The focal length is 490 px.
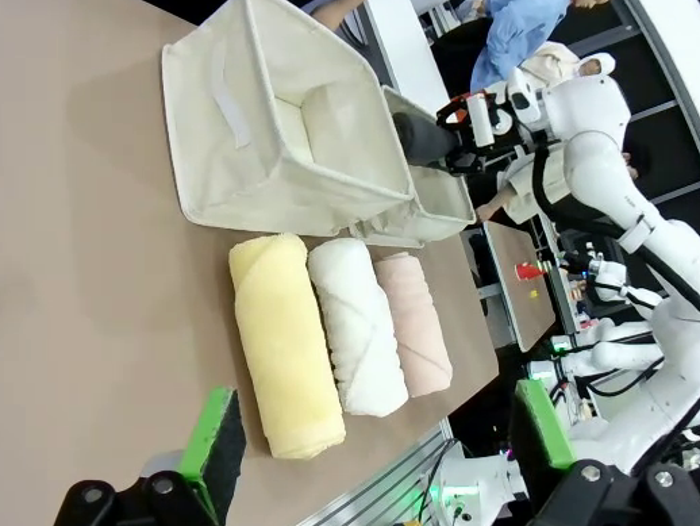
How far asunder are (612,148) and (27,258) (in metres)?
0.764

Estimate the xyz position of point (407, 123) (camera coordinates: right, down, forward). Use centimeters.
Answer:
(8.3, -20.4, 69.5)

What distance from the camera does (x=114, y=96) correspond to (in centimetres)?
41.9

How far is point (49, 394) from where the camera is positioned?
0.286 meters

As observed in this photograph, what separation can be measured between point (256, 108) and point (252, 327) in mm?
199

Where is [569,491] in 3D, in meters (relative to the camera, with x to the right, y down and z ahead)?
(0.044, 0.047, 0.086)

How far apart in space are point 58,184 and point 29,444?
200 millimetres

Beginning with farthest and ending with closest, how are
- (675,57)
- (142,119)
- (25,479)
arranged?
(675,57) > (142,119) > (25,479)

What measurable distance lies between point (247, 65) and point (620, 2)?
15.092 ft

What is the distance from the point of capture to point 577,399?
8.078 ft

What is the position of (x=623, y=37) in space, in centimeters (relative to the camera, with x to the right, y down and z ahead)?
(243.8, -203.4, 359.6)

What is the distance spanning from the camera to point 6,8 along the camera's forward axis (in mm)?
318

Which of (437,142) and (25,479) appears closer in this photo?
(25,479)

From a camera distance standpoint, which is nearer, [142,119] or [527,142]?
[142,119]

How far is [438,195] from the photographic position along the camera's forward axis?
36.53 inches

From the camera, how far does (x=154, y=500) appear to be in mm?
88

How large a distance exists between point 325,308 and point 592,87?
538 millimetres

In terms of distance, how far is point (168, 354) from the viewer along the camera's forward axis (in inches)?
15.36

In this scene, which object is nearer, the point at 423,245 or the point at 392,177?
the point at 392,177

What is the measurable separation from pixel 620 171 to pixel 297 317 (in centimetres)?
55.9

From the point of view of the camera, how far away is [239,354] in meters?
0.464

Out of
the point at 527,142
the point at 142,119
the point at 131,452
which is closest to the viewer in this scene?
the point at 131,452

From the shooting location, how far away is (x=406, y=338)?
0.698 metres
